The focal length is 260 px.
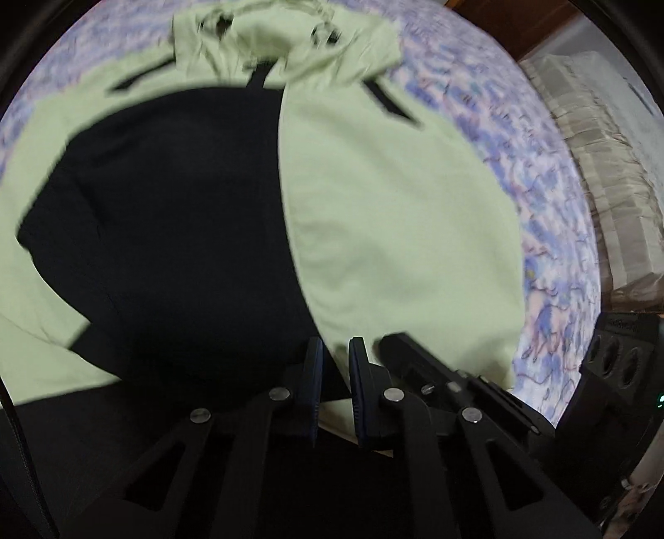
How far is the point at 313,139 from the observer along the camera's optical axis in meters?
0.154

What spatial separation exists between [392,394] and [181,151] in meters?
0.169

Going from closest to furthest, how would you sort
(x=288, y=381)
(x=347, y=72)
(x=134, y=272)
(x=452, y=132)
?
(x=288, y=381) → (x=134, y=272) → (x=347, y=72) → (x=452, y=132)

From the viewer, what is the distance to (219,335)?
118 millimetres

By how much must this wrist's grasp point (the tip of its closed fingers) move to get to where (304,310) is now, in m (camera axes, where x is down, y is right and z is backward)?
(-0.019, -0.013, -0.003)

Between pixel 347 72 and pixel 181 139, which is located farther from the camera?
pixel 347 72

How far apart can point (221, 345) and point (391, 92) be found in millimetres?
246

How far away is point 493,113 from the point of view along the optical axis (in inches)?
10.62

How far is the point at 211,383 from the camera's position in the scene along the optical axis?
4.41 inches

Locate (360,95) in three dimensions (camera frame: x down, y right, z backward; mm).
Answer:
(-154, 25, -169)

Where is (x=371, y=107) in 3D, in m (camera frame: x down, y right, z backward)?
(-0.142, 0.033, -0.171)

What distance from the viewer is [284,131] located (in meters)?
0.148

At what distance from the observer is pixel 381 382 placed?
0.085 meters

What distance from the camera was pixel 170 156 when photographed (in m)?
0.121

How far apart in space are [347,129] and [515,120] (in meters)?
0.408

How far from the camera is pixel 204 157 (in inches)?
4.99

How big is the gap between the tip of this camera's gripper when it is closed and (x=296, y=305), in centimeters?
2.8

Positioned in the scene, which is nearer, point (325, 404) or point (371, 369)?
point (371, 369)

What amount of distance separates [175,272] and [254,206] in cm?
5.6

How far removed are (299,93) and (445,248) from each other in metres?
0.163

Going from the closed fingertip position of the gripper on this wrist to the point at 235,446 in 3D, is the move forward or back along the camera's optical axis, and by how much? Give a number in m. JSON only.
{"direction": "back", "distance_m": 0.080}

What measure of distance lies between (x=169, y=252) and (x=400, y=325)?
0.459 feet

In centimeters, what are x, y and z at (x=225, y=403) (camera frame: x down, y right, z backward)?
(6.2, -5.3, -11.1)

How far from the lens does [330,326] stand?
0.451ft

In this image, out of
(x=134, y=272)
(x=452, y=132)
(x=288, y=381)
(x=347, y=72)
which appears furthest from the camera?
(x=452, y=132)

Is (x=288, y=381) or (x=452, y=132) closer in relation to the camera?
(x=288, y=381)

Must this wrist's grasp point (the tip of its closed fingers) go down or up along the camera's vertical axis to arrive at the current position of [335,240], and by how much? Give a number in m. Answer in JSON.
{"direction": "up", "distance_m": 0.058}
